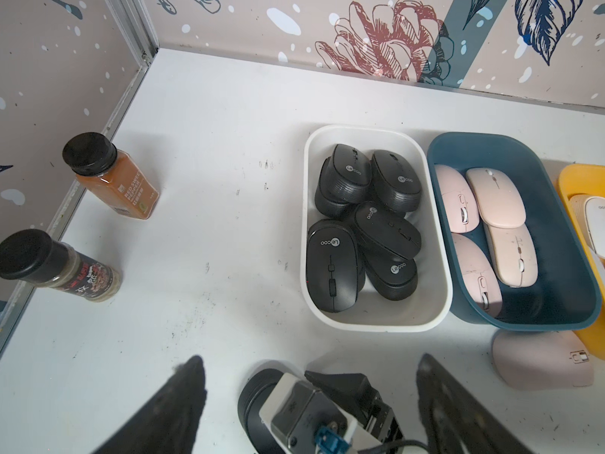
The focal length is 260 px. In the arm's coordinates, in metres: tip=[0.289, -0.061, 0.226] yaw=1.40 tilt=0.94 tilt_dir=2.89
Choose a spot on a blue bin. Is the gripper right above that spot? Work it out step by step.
Blue bin: pixel (572, 275)
Where the gripper would land: (288, 362)
Gap right in the picture: about 0.332 m
Gap up in the picture: about 0.085 m
Picture right, in the arm's axes = (cos(yaw), sin(yaw)) = (cos(1.40), sin(1.40)) = (0.170, 0.985)
Picture up, in the arm's axes = (-sin(yaw), cos(yaw)) = (-0.985, 0.170)
Move = gap right * picture right + gap up * picture up = 0.332 * (0.170, 0.985) + 0.085 * (-0.985, 0.170) = (-0.027, 0.341) m
New position = tip + move = (0.289, -0.061) + (-0.027, 0.341) = (0.262, 0.280) m
Distance to move = sqrt((-0.027)^2 + 0.341^2) = 0.342 m
Lined up (within 0.02 m)? 0.342 >= 0.02, so no
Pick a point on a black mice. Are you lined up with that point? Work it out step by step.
Black mice: pixel (335, 267)
Where the gripper would land: (288, 362)
Gap right in the picture: about 0.044 m
Gap up in the picture: about 0.085 m
Picture right, in the arm's axes = (cos(yaw), sin(yaw)) = (cos(1.40), sin(1.40)) = (0.170, 0.985)
Picture up, in the arm's axes = (-sin(yaw), cos(yaw)) = (-0.985, 0.170)
Move = gap right * picture right + gap up * picture up = 0.044 * (0.170, 0.985) + 0.085 * (-0.985, 0.170) = (-0.076, 0.058) m
New position = tip + move = (0.289, -0.061) + (-0.076, 0.058) = (0.213, -0.003) m
Distance to move = sqrt((-0.076)^2 + 0.058^2) = 0.096 m
Lined up (within 0.02 m)? 0.096 >= 0.02, so no
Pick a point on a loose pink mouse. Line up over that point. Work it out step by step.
Loose pink mouse: pixel (541, 361)
Where the gripper would land: (288, 362)
Gap right in the picture: about 0.272 m
Gap up in the picture: about -0.001 m
Picture right, in the arm's axes = (cos(yaw), sin(yaw)) = (cos(1.40), sin(1.40)) = (0.170, 0.985)
Picture up, in the arm's axes = (-sin(yaw), cos(yaw)) = (-0.985, 0.170)
Move = gap right * picture right + gap up * picture up = 0.272 * (0.170, 0.985) + (-0.001) * (-0.985, 0.170) = (0.047, 0.268) m
New position = tip + move = (0.289, -0.061) + (0.047, 0.268) = (0.336, 0.207) m
Distance to move = sqrt(0.047^2 + 0.268^2) = 0.272 m
Lined up before the move (within 0.02 m)? 0.272 >= 0.02, so no
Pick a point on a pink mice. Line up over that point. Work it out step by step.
Pink mice: pixel (495, 197)
Where the gripper would land: (288, 362)
Gap right in the picture: about 0.277 m
Gap up in the picture: about 0.189 m
Picture right, in the arm's axes = (cos(yaw), sin(yaw)) = (cos(1.40), sin(1.40)) = (0.170, 0.985)
Picture up, in the arm's axes = (-sin(yaw), cos(yaw)) = (-0.985, 0.170)
Move = gap right * picture right + gap up * picture up = 0.277 * (0.170, 0.985) + 0.189 * (-0.985, 0.170) = (-0.139, 0.305) m
New position = tip + move = (0.289, -0.061) + (-0.139, 0.305) = (0.150, 0.244) m
Distance to move = sqrt((-0.139)^2 + 0.305^2) = 0.335 m
Lined up before the move (within 0.02 m)? 0.335 >= 0.02, so no
